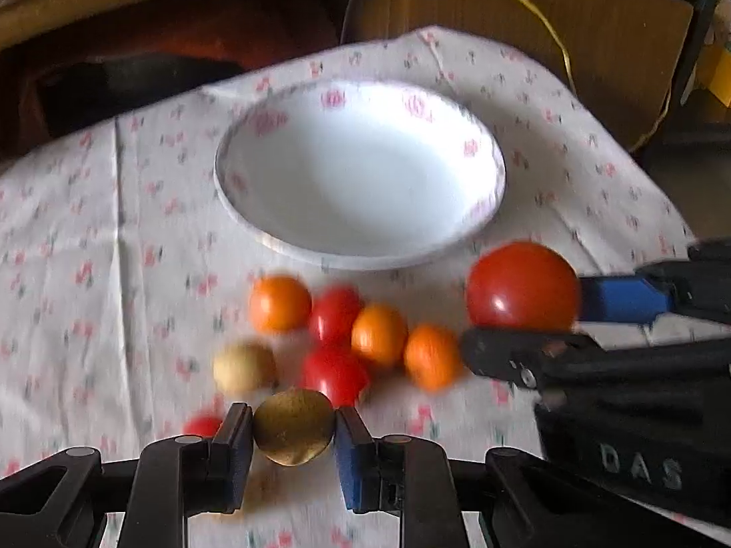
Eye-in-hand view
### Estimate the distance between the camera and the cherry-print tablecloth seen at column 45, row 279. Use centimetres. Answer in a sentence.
The estimated depth of the cherry-print tablecloth seen at column 45, row 279 from the camera is 29.5 cm.

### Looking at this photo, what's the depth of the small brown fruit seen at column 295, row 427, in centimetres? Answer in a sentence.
The z-distance from the camera to the small brown fruit seen at column 295, row 427 is 14.4 cm.

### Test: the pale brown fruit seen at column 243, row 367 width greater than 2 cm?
yep

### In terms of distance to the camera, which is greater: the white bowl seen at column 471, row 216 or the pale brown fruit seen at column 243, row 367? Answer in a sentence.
In this photo, of the white bowl seen at column 471, row 216 and the pale brown fruit seen at column 243, row 367, the more distant one is the white bowl.

